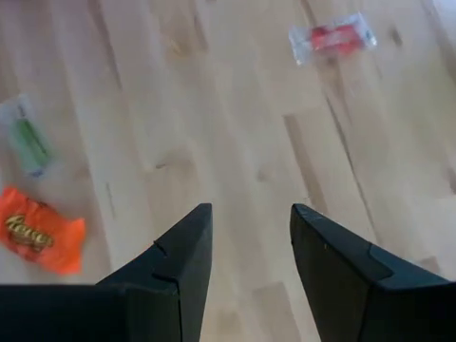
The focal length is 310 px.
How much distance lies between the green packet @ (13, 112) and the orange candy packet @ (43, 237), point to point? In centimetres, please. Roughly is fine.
Approx. 12 centimetres
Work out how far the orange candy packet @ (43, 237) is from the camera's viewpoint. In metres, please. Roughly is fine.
Approx. 0.24 metres
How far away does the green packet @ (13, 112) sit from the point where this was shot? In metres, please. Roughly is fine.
Approx. 0.28 metres
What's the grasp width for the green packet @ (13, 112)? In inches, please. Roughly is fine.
Approx. 1 inch
